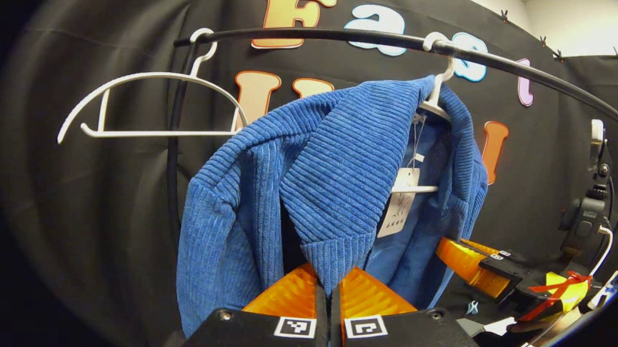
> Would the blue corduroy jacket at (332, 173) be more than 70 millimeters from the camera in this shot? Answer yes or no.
yes
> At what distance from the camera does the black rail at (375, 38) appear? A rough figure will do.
The camera is 195 millimeters from the black rail at (375, 38).
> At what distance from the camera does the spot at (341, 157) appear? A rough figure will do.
Looks like 133 millimeters.
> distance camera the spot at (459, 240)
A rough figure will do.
Looks like 216 millimeters.
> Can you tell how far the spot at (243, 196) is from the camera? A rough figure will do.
Maybe 153 millimeters.
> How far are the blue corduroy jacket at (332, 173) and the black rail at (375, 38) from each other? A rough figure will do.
They're about 182 millimeters apart.
